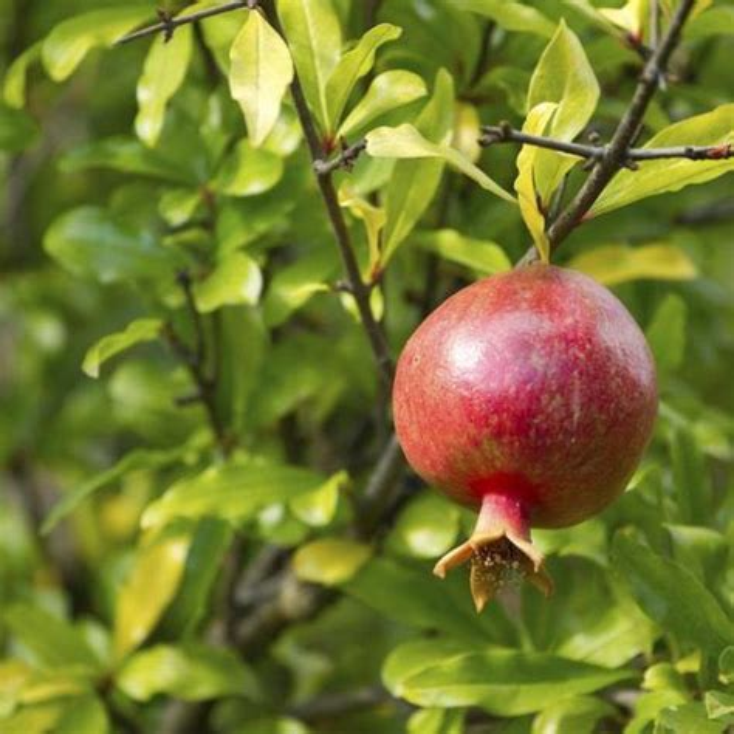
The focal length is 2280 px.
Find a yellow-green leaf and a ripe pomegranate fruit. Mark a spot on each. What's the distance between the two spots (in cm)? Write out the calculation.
Yellow-green leaf: at (570, 99), depth: about 67.9 cm
Ripe pomegranate fruit: at (524, 412), depth: about 62.3 cm
Gap across the image: about 9.4 cm
Depth gap = 67.9 - 62.3 = 5.6 cm
Distance = sqrt(gap across the image^2 + depth gap^2) = sqrt(9.4^2 + 5.6^2) = 10.9 cm
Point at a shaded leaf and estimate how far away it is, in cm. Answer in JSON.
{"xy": [185, 674], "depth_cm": 88.1}
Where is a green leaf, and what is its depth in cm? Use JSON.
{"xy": [488, 677], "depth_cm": 76.1}
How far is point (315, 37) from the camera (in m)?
0.72
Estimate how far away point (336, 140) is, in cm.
70.9
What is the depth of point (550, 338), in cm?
62.8
